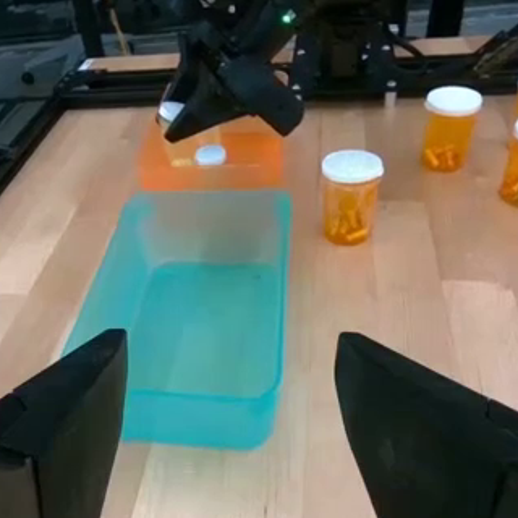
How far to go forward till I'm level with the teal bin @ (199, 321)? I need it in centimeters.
26.4
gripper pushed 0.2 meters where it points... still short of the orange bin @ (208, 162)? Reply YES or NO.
YES
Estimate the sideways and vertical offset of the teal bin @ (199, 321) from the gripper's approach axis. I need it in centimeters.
left: 0.2, then down: 11.9
